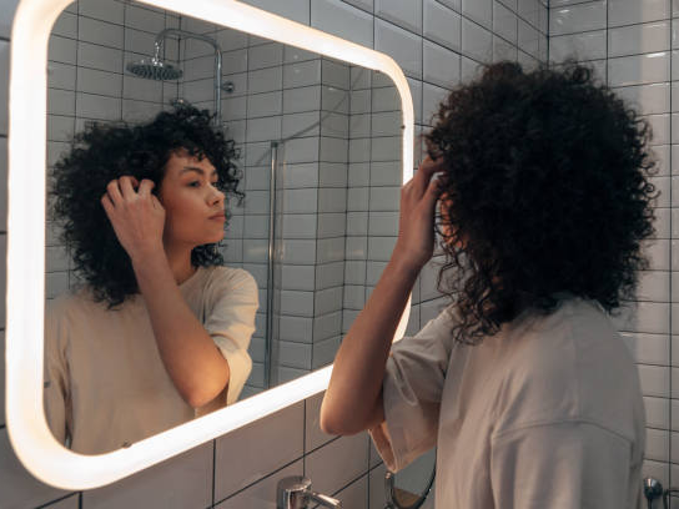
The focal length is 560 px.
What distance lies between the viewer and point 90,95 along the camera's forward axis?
70cm

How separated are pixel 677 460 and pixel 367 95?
1.66m

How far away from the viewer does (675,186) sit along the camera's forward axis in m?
1.87

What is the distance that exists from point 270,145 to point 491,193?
1.53 ft

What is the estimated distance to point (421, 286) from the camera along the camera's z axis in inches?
57.2

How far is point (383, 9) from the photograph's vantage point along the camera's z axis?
4.03 ft

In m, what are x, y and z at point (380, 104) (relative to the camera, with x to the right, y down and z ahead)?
(0.09, -0.34, 1.26)

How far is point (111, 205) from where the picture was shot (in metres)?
0.72

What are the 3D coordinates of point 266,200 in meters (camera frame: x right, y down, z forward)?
(-0.13, -0.09, 0.97)

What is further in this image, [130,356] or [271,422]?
[271,422]

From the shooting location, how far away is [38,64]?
2.09ft

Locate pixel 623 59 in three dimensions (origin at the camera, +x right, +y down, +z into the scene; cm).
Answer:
(103, -71, 199)

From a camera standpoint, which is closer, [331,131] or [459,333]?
[459,333]

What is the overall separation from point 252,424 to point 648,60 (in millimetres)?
1852

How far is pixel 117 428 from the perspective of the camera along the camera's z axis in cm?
74

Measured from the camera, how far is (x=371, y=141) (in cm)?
126

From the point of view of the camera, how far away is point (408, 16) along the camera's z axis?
1315 millimetres

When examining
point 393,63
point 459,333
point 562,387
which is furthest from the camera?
point 393,63

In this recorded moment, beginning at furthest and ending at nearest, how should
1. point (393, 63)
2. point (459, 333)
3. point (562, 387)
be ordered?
point (393, 63) > point (459, 333) > point (562, 387)

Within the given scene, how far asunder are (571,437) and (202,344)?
532 millimetres

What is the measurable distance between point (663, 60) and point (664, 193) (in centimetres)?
47

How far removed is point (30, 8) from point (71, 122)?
0.42 ft

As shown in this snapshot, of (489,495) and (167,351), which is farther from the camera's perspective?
(167,351)
